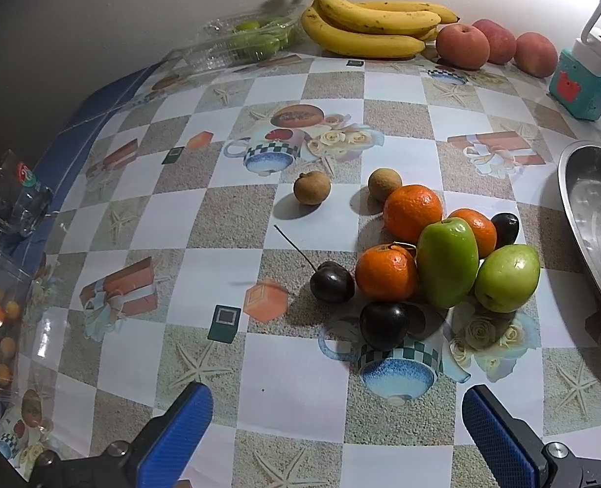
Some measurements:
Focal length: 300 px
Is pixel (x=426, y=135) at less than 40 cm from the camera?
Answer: Yes
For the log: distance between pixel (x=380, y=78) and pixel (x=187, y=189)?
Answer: 24.5 cm
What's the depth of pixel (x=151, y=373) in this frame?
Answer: 18.4 cm
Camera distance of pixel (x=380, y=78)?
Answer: 30.9 cm
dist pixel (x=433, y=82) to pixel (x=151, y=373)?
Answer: 40.3 cm
